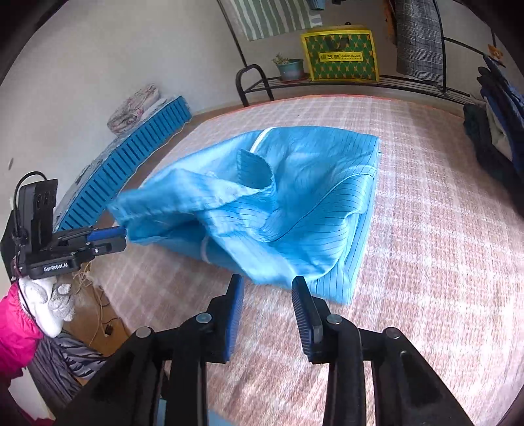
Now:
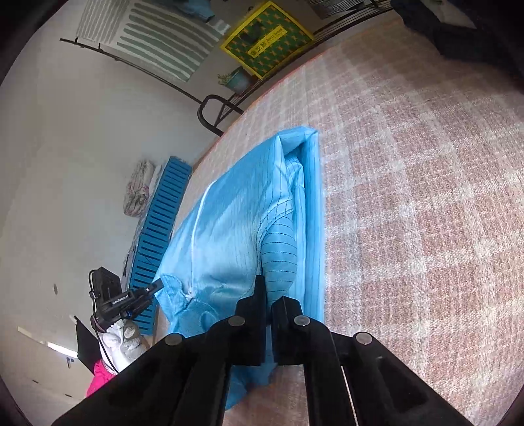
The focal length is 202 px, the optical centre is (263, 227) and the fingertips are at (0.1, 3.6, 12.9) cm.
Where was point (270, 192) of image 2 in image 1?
[367, 158]
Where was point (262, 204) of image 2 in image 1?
[359, 161]
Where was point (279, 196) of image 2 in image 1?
[373, 165]
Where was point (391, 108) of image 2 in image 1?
[432, 168]
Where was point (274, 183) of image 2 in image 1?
[372, 157]
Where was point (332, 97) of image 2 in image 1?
[391, 135]
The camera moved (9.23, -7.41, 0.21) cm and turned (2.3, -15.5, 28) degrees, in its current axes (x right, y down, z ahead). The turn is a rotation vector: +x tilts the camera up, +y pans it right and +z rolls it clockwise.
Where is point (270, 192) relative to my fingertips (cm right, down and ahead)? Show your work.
Match in image 1: (367, 158)
Lens distortion: too large to triangulate
Depth ≈ 14.5 cm
Right of the camera = (x − centre x) × depth / focal length = (270 − 263) × 14.5 / 202 = 0.5 cm
Down from the camera = (y − centre y) × depth / focal length = (192 − 227) × 14.5 / 202 = -2.5 cm
From the fingertips = (right, down, depth) − fingertips = (0.5, -2.5, 14.5) − (0.1, 3.6, 12.9) = (0.4, -6.1, 1.6) cm
Is that point where the fingertips would close? no
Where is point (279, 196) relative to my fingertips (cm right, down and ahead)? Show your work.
Match in image 1: (373, 165)
Lens distortion: too large to triangulate
Depth ≈ 14.1 cm
Right of the camera = (x − centre x) × depth / focal length = (279 − 263) × 14.1 / 202 = 1.1 cm
Down from the camera = (y − centre y) × depth / focal length = (196 − 227) × 14.1 / 202 = -2.2 cm
From the fingertips = (right, down, depth) − fingertips = (1.1, -2.2, 14.1) − (0.1, 3.6, 12.9) = (1.0, -5.8, 1.2) cm
Is that point where the fingertips would close? no
